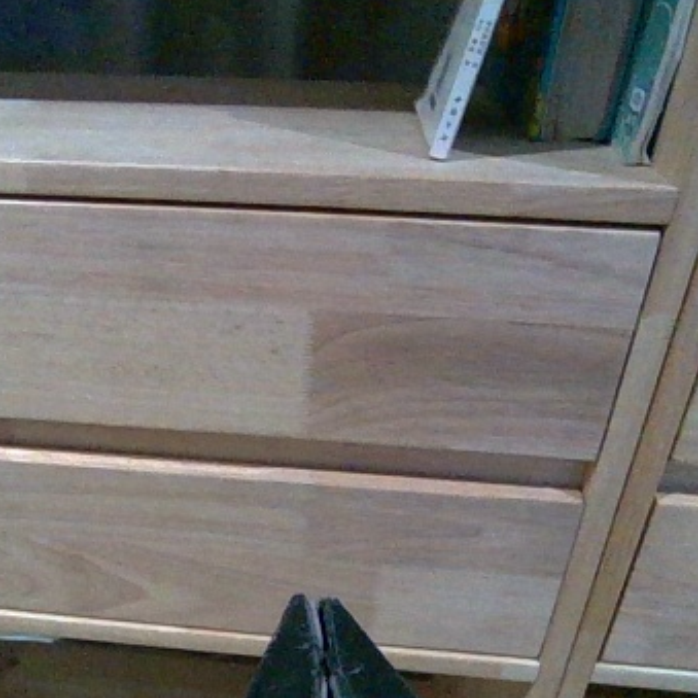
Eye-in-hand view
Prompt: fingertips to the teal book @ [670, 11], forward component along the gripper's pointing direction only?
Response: 0.362 m

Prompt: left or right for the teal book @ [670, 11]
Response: Right

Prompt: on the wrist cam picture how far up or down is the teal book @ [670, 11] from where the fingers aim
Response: Up 0.058 m

